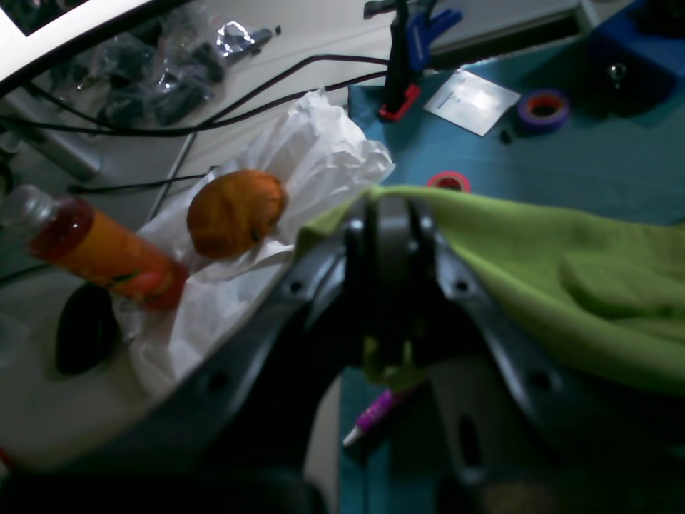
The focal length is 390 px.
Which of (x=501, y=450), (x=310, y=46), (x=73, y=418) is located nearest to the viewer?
(x=501, y=450)

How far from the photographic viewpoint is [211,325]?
0.412 m

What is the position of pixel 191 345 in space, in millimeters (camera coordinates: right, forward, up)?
(-148, 406, -89)

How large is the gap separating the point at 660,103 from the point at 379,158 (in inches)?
11.33

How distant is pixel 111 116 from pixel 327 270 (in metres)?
0.730

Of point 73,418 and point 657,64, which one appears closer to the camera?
point 657,64

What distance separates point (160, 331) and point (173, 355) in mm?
41

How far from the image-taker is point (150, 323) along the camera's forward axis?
444 mm

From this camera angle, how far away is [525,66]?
1.444 feet

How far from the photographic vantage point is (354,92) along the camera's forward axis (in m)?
0.481

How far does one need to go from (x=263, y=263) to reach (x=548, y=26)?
1.456 ft

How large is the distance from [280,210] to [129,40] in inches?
20.63

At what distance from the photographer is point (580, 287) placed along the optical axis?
0.876 ft

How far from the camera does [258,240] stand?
1.362ft

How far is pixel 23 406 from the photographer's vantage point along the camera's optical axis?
50.5 centimetres

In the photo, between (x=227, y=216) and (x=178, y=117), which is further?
(x=178, y=117)

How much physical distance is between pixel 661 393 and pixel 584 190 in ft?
0.619

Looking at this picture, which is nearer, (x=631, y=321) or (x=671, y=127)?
(x=631, y=321)

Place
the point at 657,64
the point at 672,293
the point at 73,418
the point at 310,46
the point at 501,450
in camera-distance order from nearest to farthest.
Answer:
1. the point at 501,450
2. the point at 672,293
3. the point at 657,64
4. the point at 73,418
5. the point at 310,46

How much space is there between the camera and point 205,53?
65.8cm

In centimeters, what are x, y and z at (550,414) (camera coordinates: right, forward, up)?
(3.1, 5.4, -2.3)

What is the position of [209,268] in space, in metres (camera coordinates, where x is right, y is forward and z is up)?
(-0.135, 0.420, -0.012)

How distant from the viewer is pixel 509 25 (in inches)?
18.19
